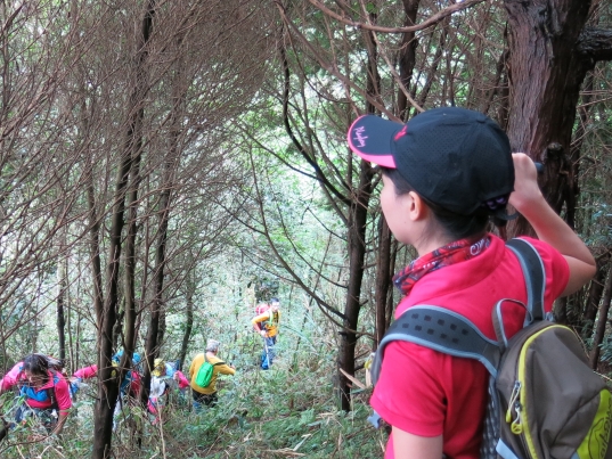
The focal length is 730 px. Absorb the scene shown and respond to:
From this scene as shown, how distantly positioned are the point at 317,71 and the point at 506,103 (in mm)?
1427

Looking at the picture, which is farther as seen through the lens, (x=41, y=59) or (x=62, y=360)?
(x=62, y=360)

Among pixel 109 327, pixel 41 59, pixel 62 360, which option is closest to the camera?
pixel 41 59

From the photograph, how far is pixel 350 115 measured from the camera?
5.06 meters

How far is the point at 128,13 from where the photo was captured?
13.7ft

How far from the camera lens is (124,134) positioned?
13.6ft

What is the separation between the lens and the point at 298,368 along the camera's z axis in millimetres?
8834

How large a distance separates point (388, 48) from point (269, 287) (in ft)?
24.4

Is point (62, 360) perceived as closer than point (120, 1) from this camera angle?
No

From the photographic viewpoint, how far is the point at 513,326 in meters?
1.49

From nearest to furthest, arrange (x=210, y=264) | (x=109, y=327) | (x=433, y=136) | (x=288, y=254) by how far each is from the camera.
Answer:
(x=433, y=136) → (x=109, y=327) → (x=210, y=264) → (x=288, y=254)

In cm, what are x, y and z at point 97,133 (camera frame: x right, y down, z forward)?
(-109, -50, 370)

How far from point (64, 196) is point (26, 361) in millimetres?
2290

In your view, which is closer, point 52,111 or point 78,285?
point 52,111

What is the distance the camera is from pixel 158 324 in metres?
6.78

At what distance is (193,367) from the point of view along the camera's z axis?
845cm

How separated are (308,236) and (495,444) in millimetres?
14626

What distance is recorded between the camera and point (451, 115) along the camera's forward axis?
1532 millimetres

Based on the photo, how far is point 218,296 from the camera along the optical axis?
41.1 ft

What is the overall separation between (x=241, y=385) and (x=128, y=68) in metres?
4.84

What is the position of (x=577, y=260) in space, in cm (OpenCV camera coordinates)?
(65, 7, 188)

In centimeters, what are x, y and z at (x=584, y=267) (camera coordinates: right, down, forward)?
(65, 9, 185)

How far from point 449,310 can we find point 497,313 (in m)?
0.10
